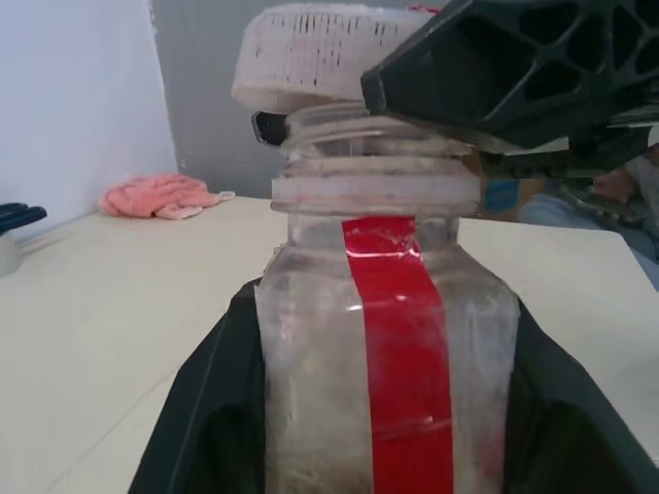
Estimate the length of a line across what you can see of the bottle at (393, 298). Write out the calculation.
Real size: about 4.3 cm
Edges: (256, 298), (515, 298)
Apparent size = 515 - 256 = 259 px
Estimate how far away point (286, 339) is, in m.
0.063
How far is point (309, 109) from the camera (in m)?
0.068
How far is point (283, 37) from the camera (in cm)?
6.7
